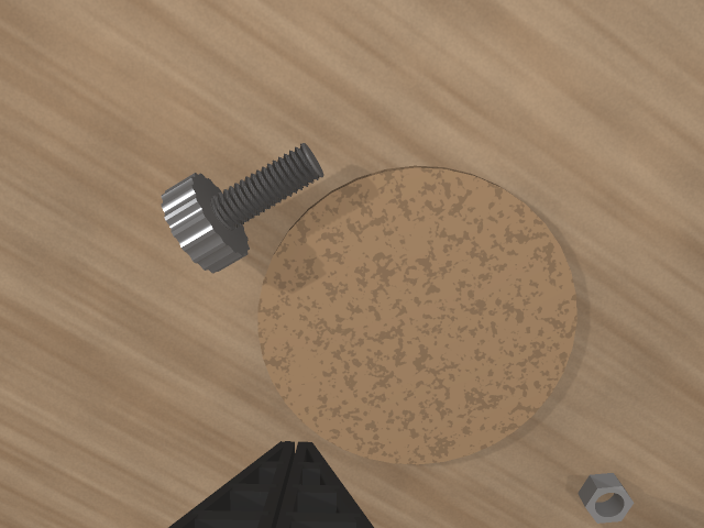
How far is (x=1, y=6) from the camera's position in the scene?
14.7 centimetres

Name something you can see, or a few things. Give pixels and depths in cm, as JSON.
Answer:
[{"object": "bolt", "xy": [222, 215], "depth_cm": 14.5}, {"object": "nut", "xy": [607, 507], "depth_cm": 18.4}, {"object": "coaster", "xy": [417, 315], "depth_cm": 16.5}]

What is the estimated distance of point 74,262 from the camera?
0.545 feet

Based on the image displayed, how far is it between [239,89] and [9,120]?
0.061 meters

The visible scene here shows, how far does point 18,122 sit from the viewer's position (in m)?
0.155

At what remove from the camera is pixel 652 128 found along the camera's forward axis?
15.3 cm

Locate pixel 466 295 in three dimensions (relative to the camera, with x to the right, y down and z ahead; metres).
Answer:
(0.032, 0.009, 0.163)

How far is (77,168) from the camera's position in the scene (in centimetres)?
15.8

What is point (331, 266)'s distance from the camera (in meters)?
0.161

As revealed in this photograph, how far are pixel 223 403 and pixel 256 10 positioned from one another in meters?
0.110

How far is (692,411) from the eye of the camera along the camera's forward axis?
0.177 meters

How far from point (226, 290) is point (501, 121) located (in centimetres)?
8.8

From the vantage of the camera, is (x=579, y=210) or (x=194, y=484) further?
(x=194, y=484)

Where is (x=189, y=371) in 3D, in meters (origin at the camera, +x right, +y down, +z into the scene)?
(-0.048, 0.032, 0.175)

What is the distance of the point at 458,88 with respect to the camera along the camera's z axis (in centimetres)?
15.1

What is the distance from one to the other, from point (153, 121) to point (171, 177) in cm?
1.5
